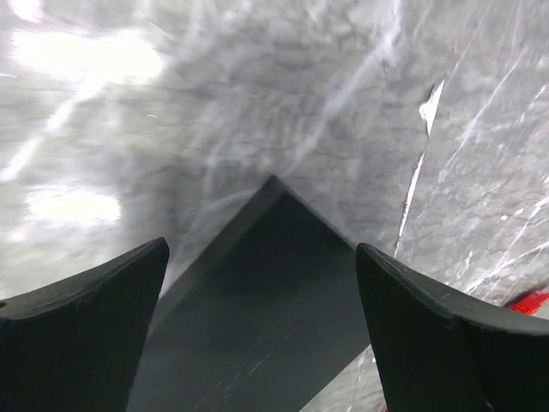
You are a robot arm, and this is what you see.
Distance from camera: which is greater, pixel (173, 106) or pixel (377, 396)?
Pixel (377, 396)
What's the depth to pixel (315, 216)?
14.7 cm
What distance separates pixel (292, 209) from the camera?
14.3 cm
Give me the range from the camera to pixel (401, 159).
17.4 cm
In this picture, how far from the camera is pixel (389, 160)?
17.3 cm
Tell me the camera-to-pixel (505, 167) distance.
19.0 cm
